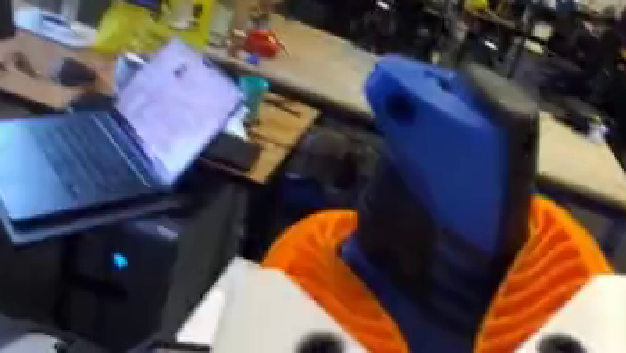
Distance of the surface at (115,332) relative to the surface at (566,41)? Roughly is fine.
20 ft.

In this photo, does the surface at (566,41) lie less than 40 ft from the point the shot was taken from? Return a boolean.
True

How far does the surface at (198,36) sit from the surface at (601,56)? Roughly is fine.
15 ft.

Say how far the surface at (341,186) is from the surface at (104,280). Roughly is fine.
5 ft.

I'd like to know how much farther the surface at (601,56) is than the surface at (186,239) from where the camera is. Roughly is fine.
13 ft.

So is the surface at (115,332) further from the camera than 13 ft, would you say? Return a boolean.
False

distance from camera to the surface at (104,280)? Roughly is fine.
5 ft.

